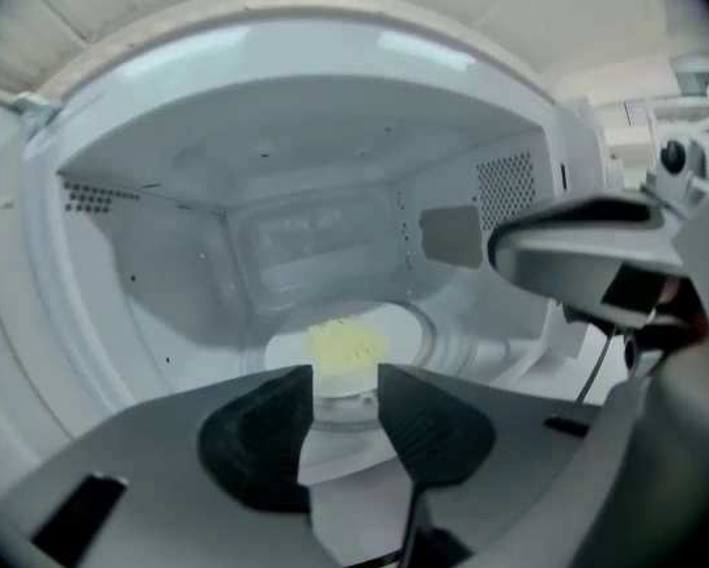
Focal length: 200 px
What depth does the camera see point (366, 212) at? A rough figure will do. Answer in a sentence.
The depth is 33 cm.

What depth does the camera see point (185, 207) at? A rough figure will do. Answer in a sentence.
The depth is 13 cm.

What depth does the camera see point (196, 245) at? A rough figure will do. Answer in a sentence.
The depth is 16 cm.

What depth does the camera see point (453, 159) at? A rough figure will do. Answer in a sentence.
The depth is 20 cm.

What depth does the camera see point (317, 219) at? A rough figure will do. Answer in a sentence.
The depth is 30 cm.

What depth does the camera see point (510, 245) at? A rough figure will do. Answer in a sentence.
The depth is 8 cm.

